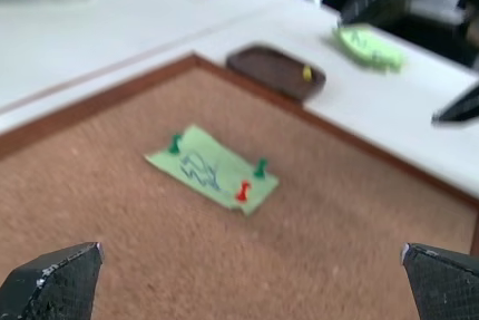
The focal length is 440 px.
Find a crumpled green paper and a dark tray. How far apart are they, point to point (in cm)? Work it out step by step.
Crumpled green paper: at (370, 45), depth ≈ 56.5 cm
Dark tray: at (261, 68), depth ≈ 43.1 cm
Difference across the image ≈ 17.7 cm
Depth difference = 56.5 − 43.1 = 13.4 cm
Straight-line distance = √(difference across the image² + depth difference²) = √(17.7² + 13.4²) = 22.2 cm
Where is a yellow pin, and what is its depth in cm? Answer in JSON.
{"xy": [305, 71], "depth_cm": 44.7}
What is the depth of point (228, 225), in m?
0.253
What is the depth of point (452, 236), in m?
0.304
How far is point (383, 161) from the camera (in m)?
0.353
